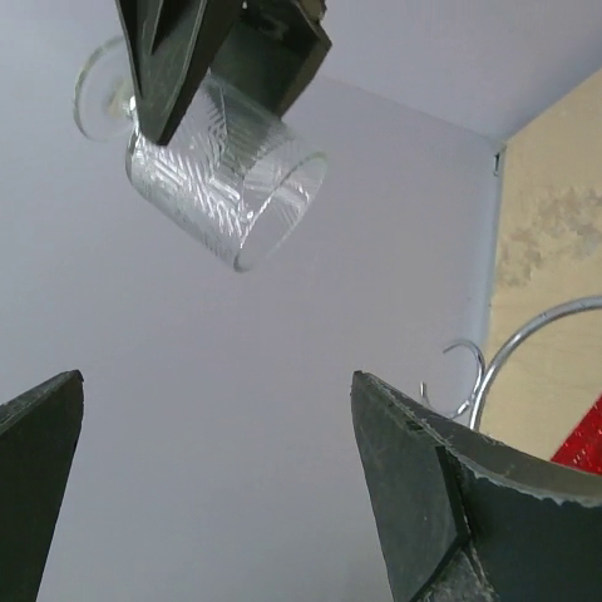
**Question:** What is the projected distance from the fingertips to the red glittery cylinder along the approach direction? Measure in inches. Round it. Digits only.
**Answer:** 4

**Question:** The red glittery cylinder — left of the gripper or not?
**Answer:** no

